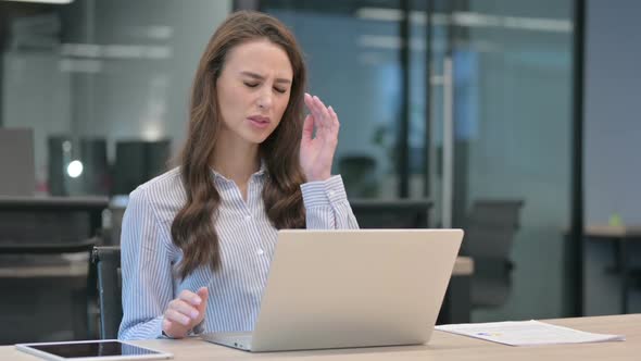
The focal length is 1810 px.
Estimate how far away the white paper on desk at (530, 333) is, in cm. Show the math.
Edge pixels: (436, 327), (623, 339)
Actual size ≈ 36.3 cm
Size in the image = √((623 − 436)² + (339 − 327)²) = 187 px
Depth = focal length × actual size / size in the image = 1810 × 36.3 / 187 = 351.4 cm
